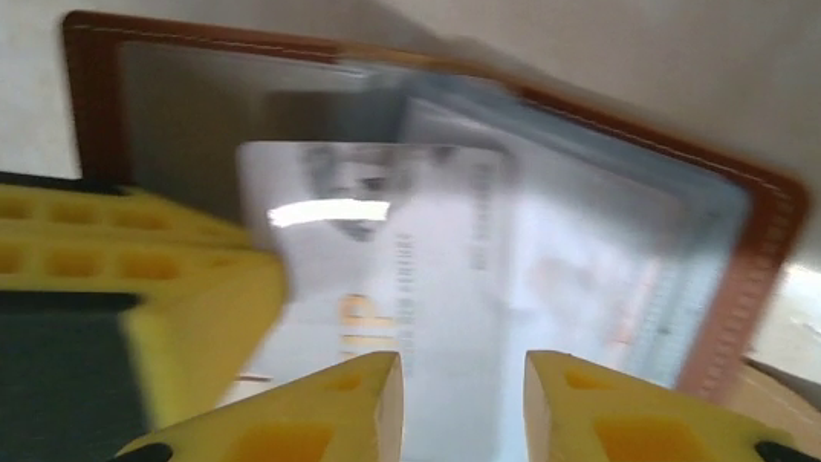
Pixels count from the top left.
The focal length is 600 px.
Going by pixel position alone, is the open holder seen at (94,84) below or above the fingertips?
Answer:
The open holder seen at (94,84) appears above the fingertips in the image.
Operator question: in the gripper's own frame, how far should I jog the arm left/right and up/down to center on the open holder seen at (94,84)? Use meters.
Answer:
It's 0.081 m to the left and 0.029 m up.
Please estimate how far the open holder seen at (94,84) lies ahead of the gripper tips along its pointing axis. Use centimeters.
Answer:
5.5 cm.
